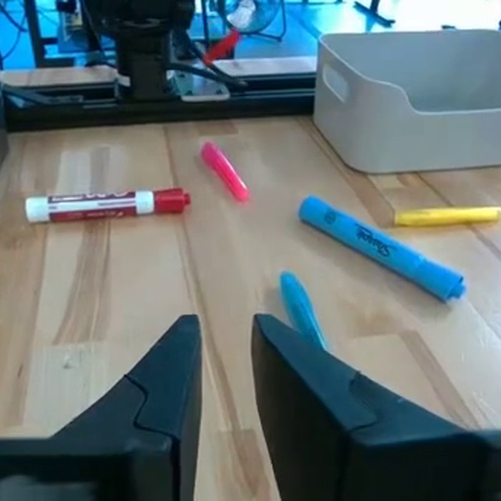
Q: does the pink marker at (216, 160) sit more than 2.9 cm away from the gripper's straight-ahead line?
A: No
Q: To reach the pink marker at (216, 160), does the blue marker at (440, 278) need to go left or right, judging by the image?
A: left
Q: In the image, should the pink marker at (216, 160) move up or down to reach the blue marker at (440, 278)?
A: down
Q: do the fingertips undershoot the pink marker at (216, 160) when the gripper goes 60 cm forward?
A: No
